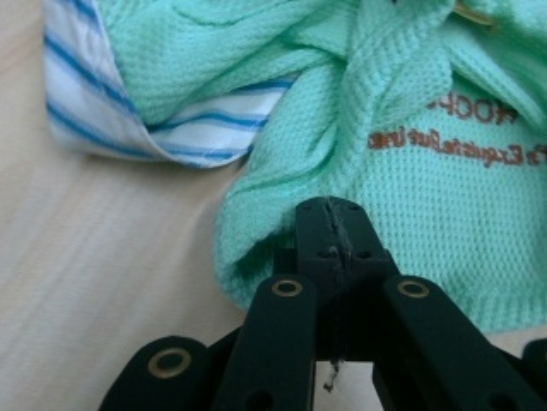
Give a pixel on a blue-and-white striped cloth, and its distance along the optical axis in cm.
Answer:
(93, 95), 10.3 cm

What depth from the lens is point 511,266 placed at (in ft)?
0.327

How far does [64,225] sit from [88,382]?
43mm

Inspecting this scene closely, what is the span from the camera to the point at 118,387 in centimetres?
5.3

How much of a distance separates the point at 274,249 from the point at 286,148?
27mm

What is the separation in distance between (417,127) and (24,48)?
0.125m

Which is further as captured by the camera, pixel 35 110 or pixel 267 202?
pixel 35 110

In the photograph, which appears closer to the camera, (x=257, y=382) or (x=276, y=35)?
(x=257, y=382)

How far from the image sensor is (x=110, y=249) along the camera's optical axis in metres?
0.109

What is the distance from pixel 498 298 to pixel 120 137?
11.1 centimetres

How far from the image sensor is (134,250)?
0.358ft

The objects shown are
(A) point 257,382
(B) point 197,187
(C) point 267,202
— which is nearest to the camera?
(A) point 257,382

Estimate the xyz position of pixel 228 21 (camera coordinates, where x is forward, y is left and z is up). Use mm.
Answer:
(103, 12, 51)

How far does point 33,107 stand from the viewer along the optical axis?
117 mm

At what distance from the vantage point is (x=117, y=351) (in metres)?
0.102

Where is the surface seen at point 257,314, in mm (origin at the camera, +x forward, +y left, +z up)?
(65, 3, -19)

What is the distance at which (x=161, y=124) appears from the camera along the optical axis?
0.114 metres

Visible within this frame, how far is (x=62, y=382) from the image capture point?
9.9 centimetres
